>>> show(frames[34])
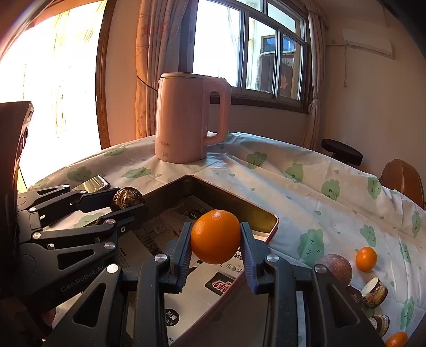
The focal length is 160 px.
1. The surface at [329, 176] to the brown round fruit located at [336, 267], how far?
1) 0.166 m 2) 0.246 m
2
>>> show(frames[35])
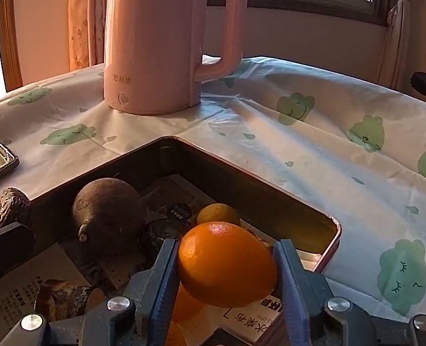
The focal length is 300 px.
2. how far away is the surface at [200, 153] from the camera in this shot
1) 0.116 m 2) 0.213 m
2
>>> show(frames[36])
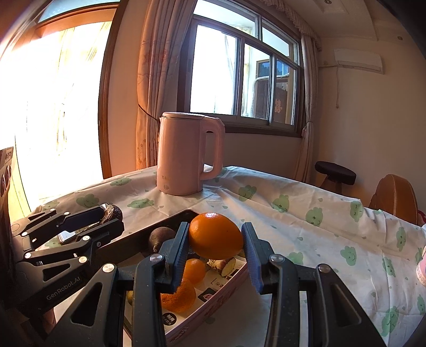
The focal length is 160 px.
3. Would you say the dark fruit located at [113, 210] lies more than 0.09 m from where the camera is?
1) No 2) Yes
2
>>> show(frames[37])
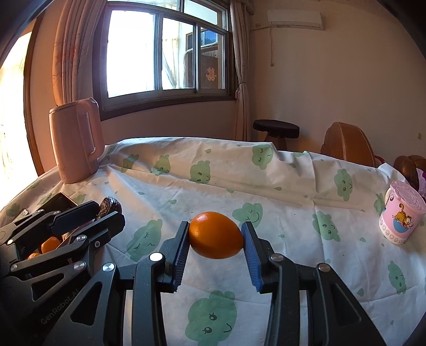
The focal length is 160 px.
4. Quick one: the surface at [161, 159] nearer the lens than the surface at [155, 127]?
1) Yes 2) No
1
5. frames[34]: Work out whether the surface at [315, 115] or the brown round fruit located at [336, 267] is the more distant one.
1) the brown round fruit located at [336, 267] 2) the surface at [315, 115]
2
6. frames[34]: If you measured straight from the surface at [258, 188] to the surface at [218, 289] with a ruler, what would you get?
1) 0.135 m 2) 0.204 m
2
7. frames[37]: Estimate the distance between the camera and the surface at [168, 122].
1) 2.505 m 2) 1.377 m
2
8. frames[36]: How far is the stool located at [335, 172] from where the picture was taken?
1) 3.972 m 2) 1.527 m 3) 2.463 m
2
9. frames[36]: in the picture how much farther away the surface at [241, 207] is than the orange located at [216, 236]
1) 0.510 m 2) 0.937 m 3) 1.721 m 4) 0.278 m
4
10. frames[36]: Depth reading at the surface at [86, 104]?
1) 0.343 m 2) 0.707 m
2
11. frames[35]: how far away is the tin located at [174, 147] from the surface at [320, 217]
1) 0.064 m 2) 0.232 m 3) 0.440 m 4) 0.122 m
4
